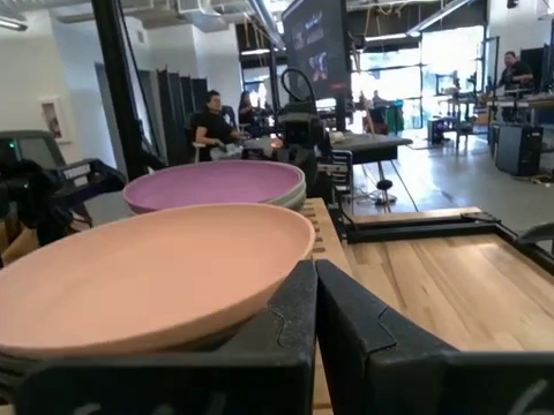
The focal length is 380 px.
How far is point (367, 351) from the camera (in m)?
0.06
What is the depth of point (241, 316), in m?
0.16
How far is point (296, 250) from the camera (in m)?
0.23
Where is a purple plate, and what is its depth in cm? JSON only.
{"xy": [232, 180], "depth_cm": 48.6}
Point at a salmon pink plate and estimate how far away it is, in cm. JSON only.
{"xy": [155, 280], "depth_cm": 26.5}
